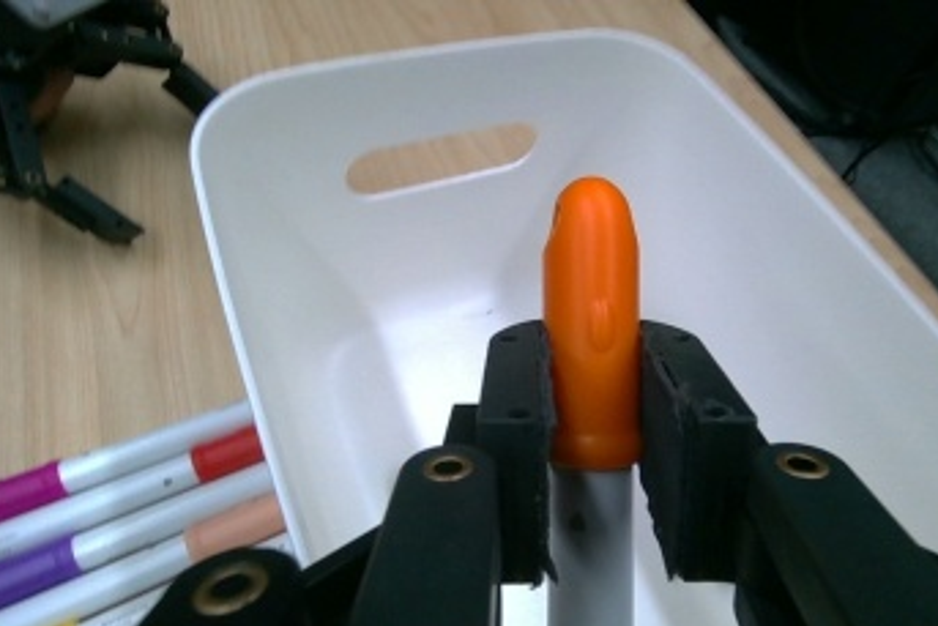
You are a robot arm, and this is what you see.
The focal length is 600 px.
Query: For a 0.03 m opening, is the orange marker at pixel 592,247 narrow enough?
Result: yep
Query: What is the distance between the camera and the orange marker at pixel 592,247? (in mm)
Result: 105 mm
